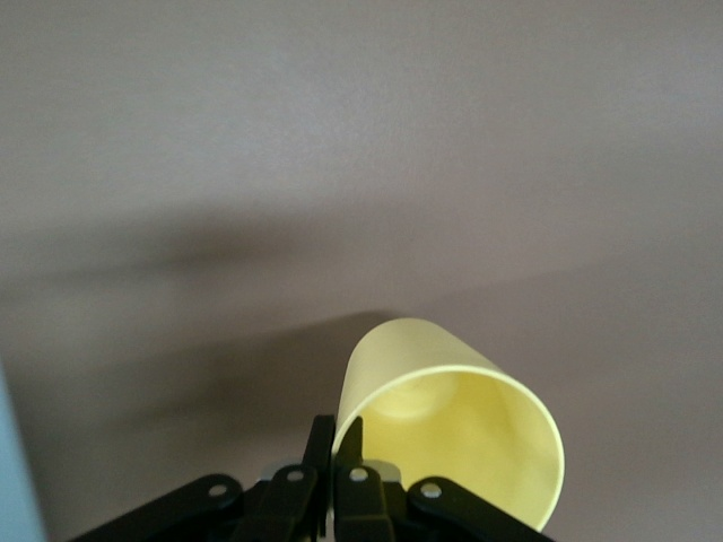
foreground pick, pixel (140, 453) vs pixel (623, 526): pixel (140, 453)
nearest pick (pixel (280, 104), pixel (662, 60)): pixel (280, 104)
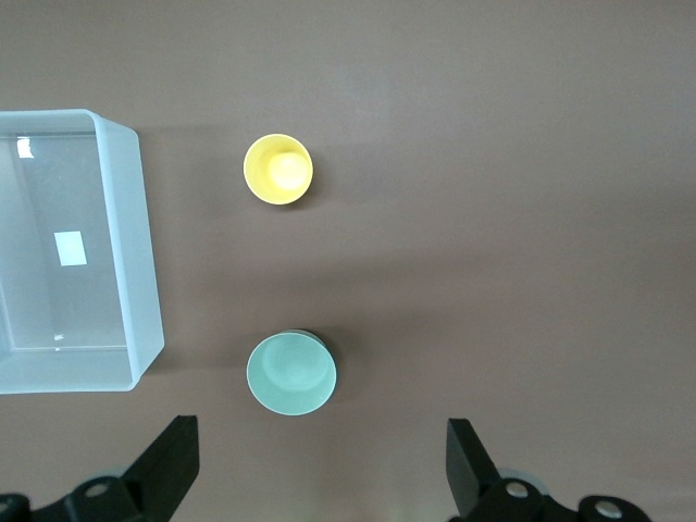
foreground pick, pixel (479, 483) vs pixel (266, 148): pixel (479, 483)
